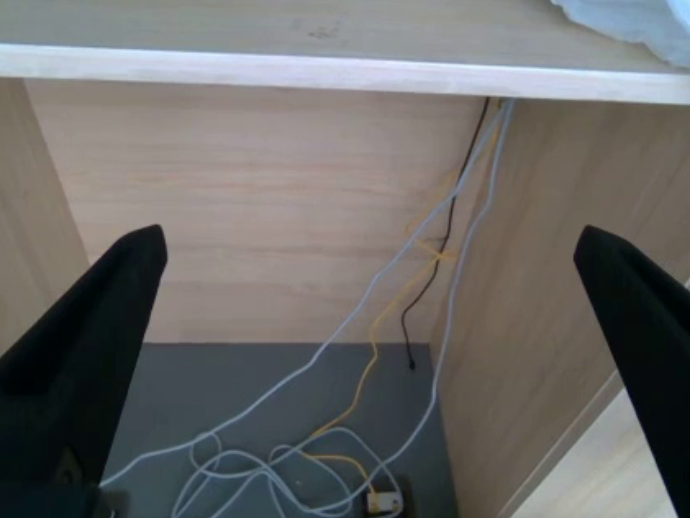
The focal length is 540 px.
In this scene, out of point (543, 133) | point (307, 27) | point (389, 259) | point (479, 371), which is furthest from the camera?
point (389, 259)

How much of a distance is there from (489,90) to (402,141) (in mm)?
620

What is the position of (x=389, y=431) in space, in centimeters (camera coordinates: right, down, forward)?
(9.4, 36.8, 114.4)

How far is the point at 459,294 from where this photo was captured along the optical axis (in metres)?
1.058

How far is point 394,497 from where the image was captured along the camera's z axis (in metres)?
1.056

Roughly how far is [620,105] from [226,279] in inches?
30.87

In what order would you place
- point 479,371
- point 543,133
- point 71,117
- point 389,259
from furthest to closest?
1. point 389,259
2. point 479,371
3. point 71,117
4. point 543,133

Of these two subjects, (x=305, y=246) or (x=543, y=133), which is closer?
(x=543, y=133)

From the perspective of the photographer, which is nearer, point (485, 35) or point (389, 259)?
point (485, 35)

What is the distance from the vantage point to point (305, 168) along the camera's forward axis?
3.032ft

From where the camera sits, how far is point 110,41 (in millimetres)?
267

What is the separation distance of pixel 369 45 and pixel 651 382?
0.236 m

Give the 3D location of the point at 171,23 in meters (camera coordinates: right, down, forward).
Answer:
(-0.094, -0.127, 0.289)

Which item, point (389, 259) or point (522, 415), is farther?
point (389, 259)

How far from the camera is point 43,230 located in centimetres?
85.6

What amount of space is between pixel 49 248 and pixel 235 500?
0.584m

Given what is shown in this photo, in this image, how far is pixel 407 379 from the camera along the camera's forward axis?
1220mm

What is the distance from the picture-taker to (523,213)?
787 millimetres

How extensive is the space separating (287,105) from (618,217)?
0.502 m

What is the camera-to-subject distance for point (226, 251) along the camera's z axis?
3.446 ft

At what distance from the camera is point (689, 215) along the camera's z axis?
47.3cm

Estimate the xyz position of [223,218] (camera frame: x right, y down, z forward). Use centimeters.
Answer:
(-22.3, -7.3, 99.1)

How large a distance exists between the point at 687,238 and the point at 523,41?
10.98 inches
